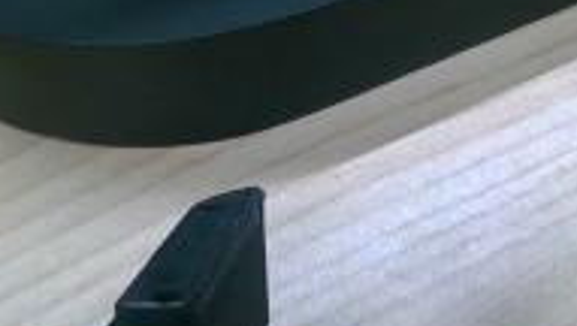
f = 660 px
- camera-to-surface at (481, 227) distance (centimeters): 12
- the black oval tray at pixel (231, 92) depth from viewpoint (centimeters): 13
- distance camera to the surface at (167, 61) (centimeters): 12
